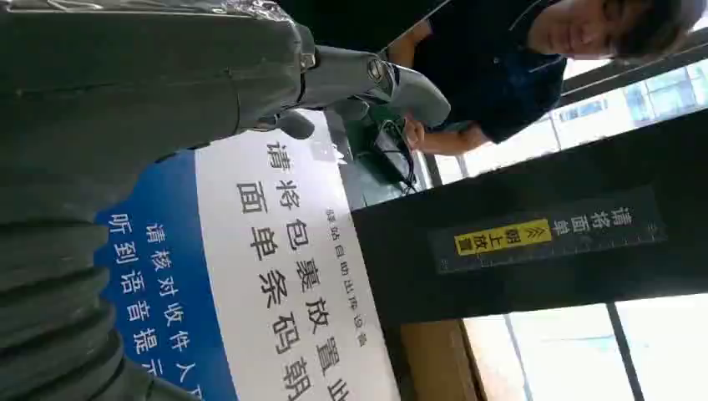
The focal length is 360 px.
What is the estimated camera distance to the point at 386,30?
19.60 inches
